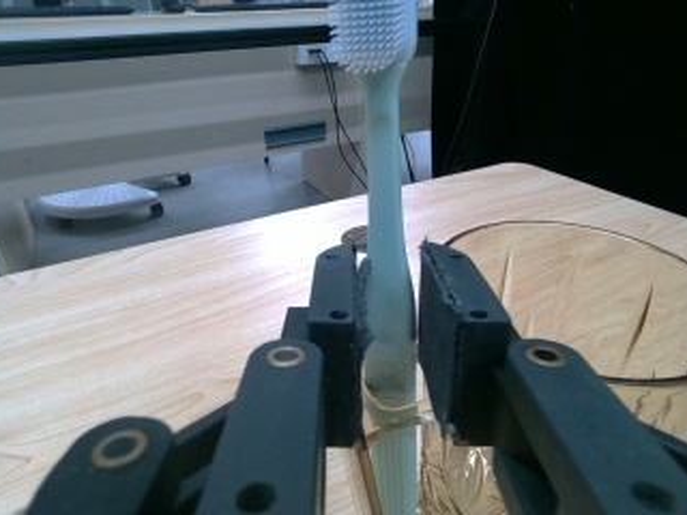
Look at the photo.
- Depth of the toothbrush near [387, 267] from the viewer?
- 3.6 in
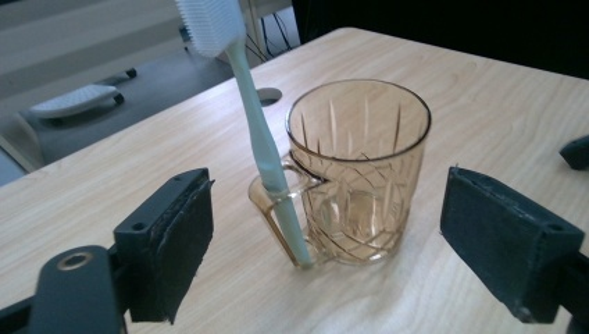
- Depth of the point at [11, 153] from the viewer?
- 48.5 in
